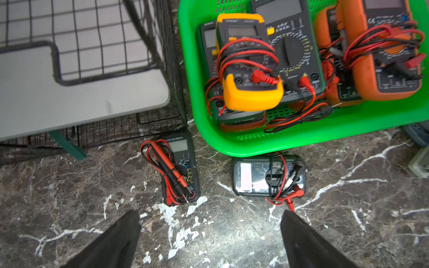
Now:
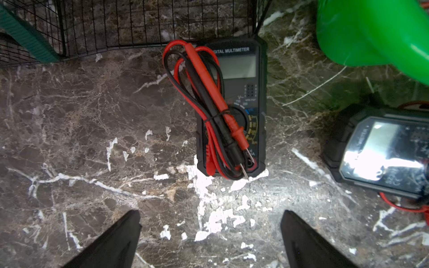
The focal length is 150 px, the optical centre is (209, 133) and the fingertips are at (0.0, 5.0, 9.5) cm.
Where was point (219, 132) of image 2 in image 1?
[170, 180]
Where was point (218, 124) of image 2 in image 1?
[170, 176]
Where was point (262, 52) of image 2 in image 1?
[189, 138]
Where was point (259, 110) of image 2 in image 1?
[191, 165]
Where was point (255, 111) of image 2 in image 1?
[190, 166]
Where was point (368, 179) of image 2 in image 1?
[247, 191]
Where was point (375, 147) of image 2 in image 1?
[244, 174]
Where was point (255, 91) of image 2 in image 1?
[188, 156]
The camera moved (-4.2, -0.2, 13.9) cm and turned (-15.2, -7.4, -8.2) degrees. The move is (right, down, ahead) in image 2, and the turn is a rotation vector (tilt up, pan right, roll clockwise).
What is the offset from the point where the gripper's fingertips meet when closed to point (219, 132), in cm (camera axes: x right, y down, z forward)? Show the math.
Same point in image 1: (170, 180)
Lens distortion: small
Without the rotation = (170, 180) rotated by (15.2, 7.4, 8.2) degrees = (188, 134)
Parallax in x = 188 - 219 = -31 px
Pixels from centre = 188 - 209 = -21 px
Depth = (focal length · move right - pixels from centre · move ahead) / parallax = (150 · (-4.2) - (-21) · 13.9) / (-31) = (-630 - (-291.9)) / (-31) = -338.1 / (-31) = 10.9 cm
Right of the camera = (x - centre x) · depth / focal length = (219 - 209) · 10.9 / 150 = 0.7 cm
Down from the camera = (y - centre y) · depth / focal length = (132 - 133) · 10.9 / 150 = -0.1 cm
From the fingertips = (right, down, depth) - fingertips = (0.7, -0.1, 10.9) - (0.0, 5.0, 9.5) = (0.7, -5.1, 1.4) cm
If I closed now, would that point be between the fingertips? no
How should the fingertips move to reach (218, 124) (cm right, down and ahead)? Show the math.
Same point in image 1: (170, 176)
Lens distortion: small
Without the rotation = (170, 176) rotated by (15.2, 7.4, 8.2) degrees = (189, 130)
Parallax in x = 189 - 218 = -29 px
Pixels from centre = 189 - 209 = -20 px
Depth = (focal length · move right - pixels from centre · move ahead) / parallax = (150 · (-4.2) - (-20) · 13.9) / (-29) = (-630 - (-278)) / (-29) = -352 / (-29) = 12.1 cm
Right of the camera = (x - centre x) · depth / focal length = (218 - 209) · 12.1 / 150 = 0.7 cm
Down from the camera = (y - centre y) · depth / focal length = (124 - 133) · 12.1 / 150 = -0.7 cm
From the fingertips = (right, down, depth) - fingertips = (0.7, -0.7, 12.1) - (0.0, 5.0, 9.5) = (0.7, -5.7, 2.6) cm
If I closed now, would that point be between the fingertips? no
